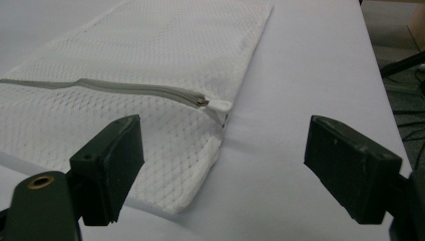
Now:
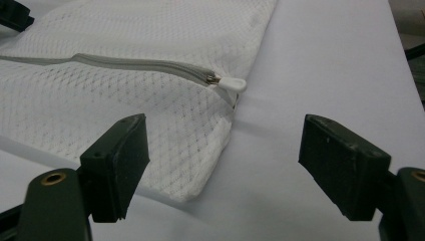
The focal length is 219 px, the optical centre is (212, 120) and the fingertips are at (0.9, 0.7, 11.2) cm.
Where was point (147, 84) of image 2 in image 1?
[144, 107]
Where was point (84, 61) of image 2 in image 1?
[87, 86]
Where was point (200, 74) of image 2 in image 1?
[191, 98]
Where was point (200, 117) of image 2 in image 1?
[192, 137]
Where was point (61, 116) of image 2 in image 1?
[65, 137]
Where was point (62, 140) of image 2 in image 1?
[65, 159]
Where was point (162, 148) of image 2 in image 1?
[157, 164]
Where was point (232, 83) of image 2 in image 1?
[219, 105]
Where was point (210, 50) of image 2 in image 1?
[201, 75]
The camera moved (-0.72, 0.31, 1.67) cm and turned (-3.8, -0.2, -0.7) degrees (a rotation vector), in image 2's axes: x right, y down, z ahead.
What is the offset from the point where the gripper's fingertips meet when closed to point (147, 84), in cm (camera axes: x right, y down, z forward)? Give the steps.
In image 1: (144, 107)
Lens distortion: small
With the camera's turn undone = (144, 107) rotated by (3.8, 0.2, 0.7) degrees = (145, 92)
Disparity in y = 92 − 84 = 8 px, too small to triangulate
Depth by eye ≈ 15.5 cm
Right of the camera = (x − centre x) × depth ÷ focal length = (147 − 212) × 15.5 ÷ 219 = -4.6 cm
Down from the camera = (y − centre y) × depth ÷ focal length = (84 − 120) × 15.5 ÷ 219 = -2.5 cm
From the fingertips = (right, down, depth) − fingertips = (-4.6, -2.5, 15.5) − (0.9, 0.7, 11.2) = (-5.5, -3.2, 4.3) cm
Between the fingers? no
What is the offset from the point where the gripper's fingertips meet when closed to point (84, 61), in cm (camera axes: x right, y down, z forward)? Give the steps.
In image 1: (87, 86)
Lens distortion: small
With the camera's turn undone = (87, 86) rotated by (3.8, 0.2, 0.7) degrees = (87, 69)
Disparity in y = 69 − 61 = 8 px, too small to triangulate
Depth by eye ≈ 18.3 cm
Right of the camera = (x − centre x) × depth ÷ focal length = (84 − 212) × 18.3 ÷ 219 = -10.7 cm
Down from the camera = (y − centre y) × depth ÷ focal length = (61 − 120) × 18.3 ÷ 219 = -4.9 cm
From the fingertips = (right, down, depth) − fingertips = (-10.7, -4.9, 18.3) − (0.9, 0.7, 11.2) = (-11.6, -5.6, 7.1) cm
Between the fingers? no
